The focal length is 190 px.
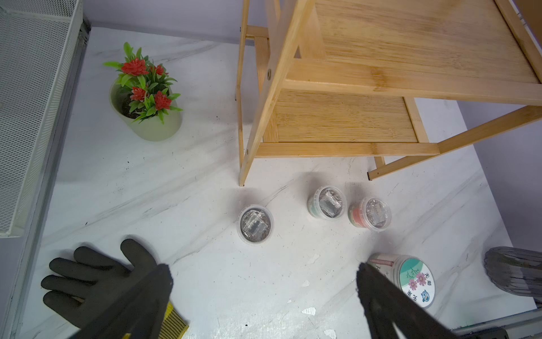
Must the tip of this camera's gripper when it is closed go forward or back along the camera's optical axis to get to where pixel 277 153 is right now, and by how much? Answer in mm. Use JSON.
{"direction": "forward", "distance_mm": 178}

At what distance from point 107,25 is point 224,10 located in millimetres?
305

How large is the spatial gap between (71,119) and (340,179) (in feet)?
2.014

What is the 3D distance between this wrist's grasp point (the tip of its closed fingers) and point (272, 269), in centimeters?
33.1

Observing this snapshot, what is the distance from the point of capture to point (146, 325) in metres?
0.078

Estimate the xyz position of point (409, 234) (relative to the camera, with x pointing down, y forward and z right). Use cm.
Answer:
(16.0, 48.0, 36.2)

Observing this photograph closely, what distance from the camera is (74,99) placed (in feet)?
1.344

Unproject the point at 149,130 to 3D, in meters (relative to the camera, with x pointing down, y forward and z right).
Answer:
(-0.066, 0.362, -0.222)

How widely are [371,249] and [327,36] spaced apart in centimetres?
44.9

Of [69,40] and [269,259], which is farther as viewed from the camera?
[269,259]

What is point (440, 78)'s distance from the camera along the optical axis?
0.554 ft

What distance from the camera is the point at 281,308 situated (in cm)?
37.5

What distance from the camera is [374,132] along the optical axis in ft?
1.069

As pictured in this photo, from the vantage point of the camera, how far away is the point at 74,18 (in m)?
0.261

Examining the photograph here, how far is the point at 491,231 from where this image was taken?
1.756 feet

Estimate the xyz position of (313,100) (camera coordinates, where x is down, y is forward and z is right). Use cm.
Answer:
(-10.4, 32.0, 7.9)

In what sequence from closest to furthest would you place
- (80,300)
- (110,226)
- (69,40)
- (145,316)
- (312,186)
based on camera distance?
1. (145,316)
2. (69,40)
3. (80,300)
4. (110,226)
5. (312,186)

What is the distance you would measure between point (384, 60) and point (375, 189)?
0.404m

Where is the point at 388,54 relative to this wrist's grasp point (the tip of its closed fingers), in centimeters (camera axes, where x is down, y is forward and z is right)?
(-14.5, 7.4, 10.9)

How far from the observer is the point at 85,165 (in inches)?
14.88

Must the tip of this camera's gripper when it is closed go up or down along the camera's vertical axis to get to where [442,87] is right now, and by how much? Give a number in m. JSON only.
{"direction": "up", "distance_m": 0.116}

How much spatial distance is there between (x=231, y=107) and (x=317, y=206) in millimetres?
302

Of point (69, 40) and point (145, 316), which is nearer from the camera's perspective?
point (145, 316)

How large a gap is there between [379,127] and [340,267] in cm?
28.9

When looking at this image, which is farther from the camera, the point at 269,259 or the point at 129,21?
the point at 129,21

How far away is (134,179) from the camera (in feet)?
1.274

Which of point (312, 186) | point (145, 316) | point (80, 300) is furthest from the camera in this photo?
point (312, 186)
